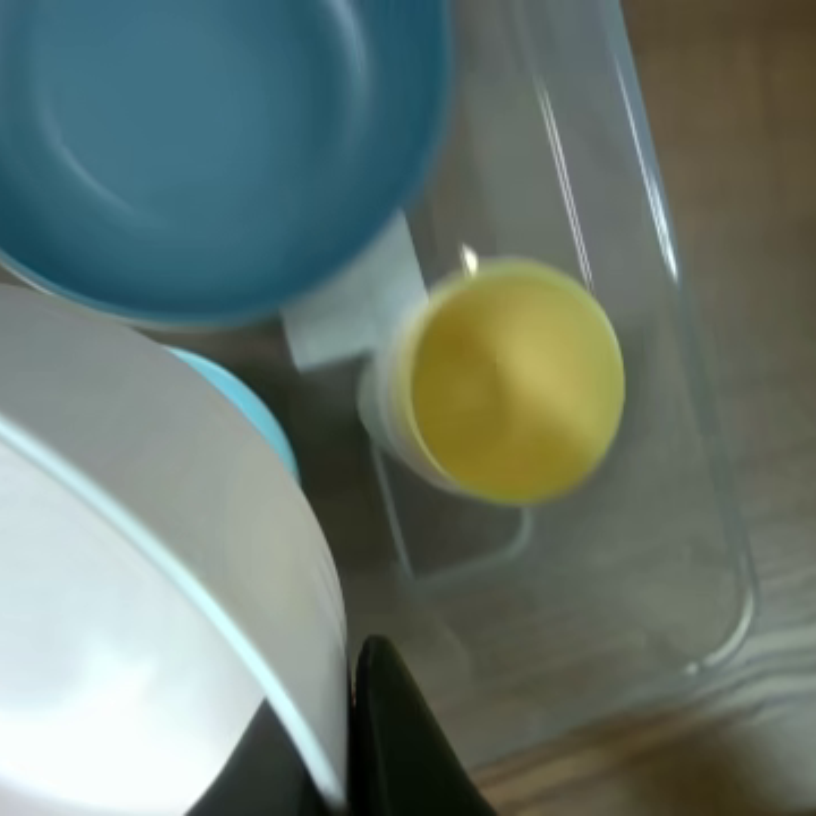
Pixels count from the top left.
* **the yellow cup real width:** 7.8 cm
